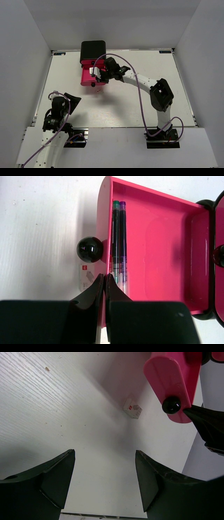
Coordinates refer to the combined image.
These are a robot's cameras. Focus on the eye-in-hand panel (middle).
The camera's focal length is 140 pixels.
Do you think the lowest drawer @ (157, 242) or the black knob @ (89, 249) is closer to the camera?
Answer: The black knob
Depth of the point at (174, 272) from the viewer, in centimetres?
Answer: 22.8 centimeters
What distance separates the small white eraser @ (84, 277) from the camera, in centimetres?
Answer: 25.7 centimeters
Distance of the point at (100, 292) from the lens, in centimetres?
Answer: 9.6 centimeters
Tell me the distance from the viewpoint to the point at (78, 250). Report lengths in centimetres.
Answer: 15.2 centimeters
The point at (141, 218) or the point at (125, 184): which one is nearer the camera?
Answer: The point at (125, 184)
i need the depth for the point at (192, 223)
Report lengths in centimetres.
Answer: 23.8 centimeters
